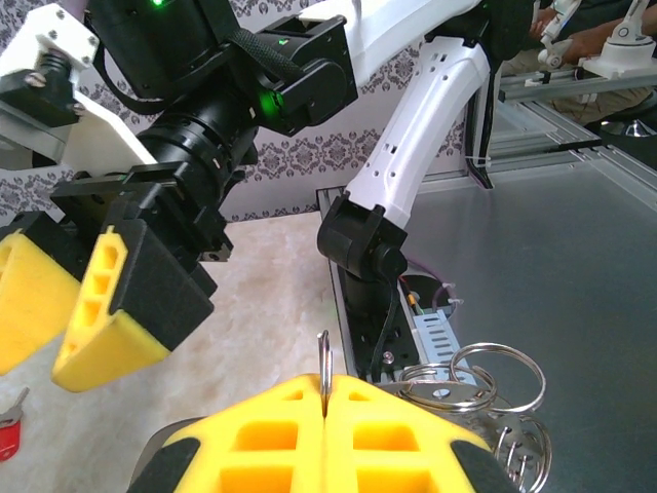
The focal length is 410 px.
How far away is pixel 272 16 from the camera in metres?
0.54

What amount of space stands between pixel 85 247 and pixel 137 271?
0.275 feet

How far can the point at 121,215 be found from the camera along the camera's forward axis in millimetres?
168

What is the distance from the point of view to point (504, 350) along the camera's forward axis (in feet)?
1.36

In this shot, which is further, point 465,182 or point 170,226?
point 465,182

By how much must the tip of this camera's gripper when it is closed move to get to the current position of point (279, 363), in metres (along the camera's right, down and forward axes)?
(-0.049, 0.095, 0.367)

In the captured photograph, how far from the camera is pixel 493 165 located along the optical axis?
764 millimetres

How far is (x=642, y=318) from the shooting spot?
455mm

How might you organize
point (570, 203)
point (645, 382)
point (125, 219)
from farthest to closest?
1. point (570, 203)
2. point (645, 382)
3. point (125, 219)

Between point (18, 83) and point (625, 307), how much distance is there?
0.58 meters

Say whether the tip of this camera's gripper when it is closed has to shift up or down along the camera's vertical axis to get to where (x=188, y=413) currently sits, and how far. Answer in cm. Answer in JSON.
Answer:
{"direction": "down", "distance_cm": 13.8}

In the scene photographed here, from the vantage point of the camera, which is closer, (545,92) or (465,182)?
(465,182)

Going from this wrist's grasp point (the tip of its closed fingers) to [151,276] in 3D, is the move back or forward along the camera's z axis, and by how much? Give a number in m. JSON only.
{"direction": "forward", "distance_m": 0.069}

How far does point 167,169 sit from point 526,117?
970 mm

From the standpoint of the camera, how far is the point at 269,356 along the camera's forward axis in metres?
0.47

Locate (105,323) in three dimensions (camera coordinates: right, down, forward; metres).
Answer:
(-0.081, 0.027, 0.149)

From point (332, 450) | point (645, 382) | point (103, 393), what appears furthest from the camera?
point (103, 393)

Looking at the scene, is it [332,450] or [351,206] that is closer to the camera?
[332,450]

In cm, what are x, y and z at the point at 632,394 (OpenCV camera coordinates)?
(30.1, 14.0, 38.6)

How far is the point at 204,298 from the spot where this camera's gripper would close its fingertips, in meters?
0.12

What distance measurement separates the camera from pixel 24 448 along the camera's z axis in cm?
41.0

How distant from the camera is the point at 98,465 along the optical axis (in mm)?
387

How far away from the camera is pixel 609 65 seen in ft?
3.35

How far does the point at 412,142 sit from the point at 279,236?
12.36 inches

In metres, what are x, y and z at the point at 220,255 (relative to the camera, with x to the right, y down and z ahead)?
(-0.054, 0.003, 0.214)

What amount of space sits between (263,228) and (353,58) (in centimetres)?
42.4

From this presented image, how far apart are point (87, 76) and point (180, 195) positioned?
0.57 metres
